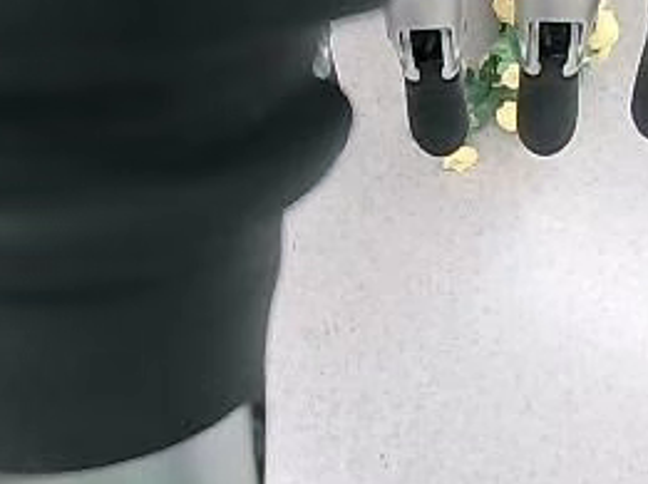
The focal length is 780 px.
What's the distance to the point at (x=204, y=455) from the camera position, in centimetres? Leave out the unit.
6.8
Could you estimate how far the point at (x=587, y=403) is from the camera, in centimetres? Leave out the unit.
55.3
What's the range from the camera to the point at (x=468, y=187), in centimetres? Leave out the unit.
61.6
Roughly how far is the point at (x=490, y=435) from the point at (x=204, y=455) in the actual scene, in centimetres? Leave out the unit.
51.8
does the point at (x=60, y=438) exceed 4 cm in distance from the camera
yes
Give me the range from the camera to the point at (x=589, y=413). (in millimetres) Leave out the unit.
551
